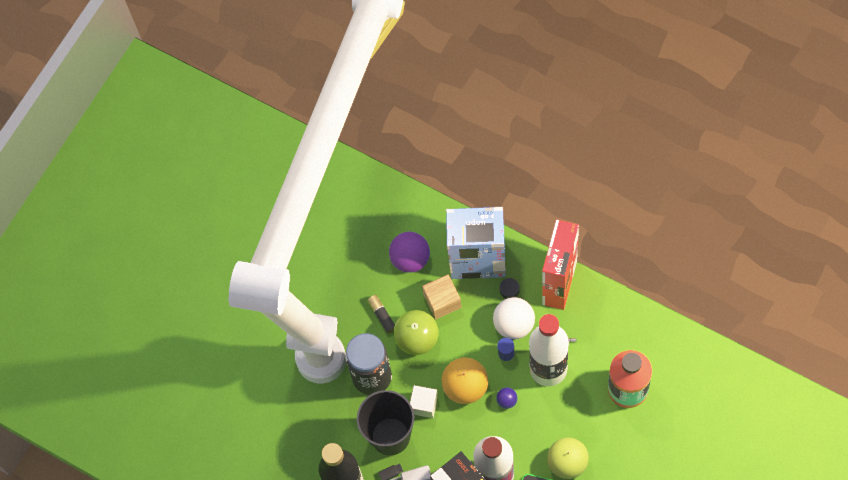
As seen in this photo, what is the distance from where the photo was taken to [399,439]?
312.4 cm

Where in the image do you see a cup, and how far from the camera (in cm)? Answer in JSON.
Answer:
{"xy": [386, 421], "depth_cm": 313.5}

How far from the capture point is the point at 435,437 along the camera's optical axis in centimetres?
312.6

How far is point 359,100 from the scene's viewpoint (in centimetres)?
408.0

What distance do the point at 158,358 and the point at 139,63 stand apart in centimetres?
53.3

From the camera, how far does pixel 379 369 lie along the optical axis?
3.045m

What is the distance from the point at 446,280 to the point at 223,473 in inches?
18.46

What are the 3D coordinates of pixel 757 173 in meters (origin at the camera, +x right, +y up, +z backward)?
(0.672, 0.134, -3.974)

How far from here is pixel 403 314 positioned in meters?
3.149

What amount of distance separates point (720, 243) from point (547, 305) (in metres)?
0.841

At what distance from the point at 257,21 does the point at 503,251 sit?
125.6 centimetres

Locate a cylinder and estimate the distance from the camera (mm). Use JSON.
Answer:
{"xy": [506, 349], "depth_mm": 3129}

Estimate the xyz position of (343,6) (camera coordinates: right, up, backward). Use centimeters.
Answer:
(-17.0, 49.2, -415.9)

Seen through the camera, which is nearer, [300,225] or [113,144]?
[300,225]

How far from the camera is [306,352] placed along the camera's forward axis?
10.087 feet

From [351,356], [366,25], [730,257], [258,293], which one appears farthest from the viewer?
[730,257]

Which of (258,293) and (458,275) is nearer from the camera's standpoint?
(258,293)

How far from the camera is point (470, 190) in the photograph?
399.6 centimetres

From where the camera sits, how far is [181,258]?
325.7cm
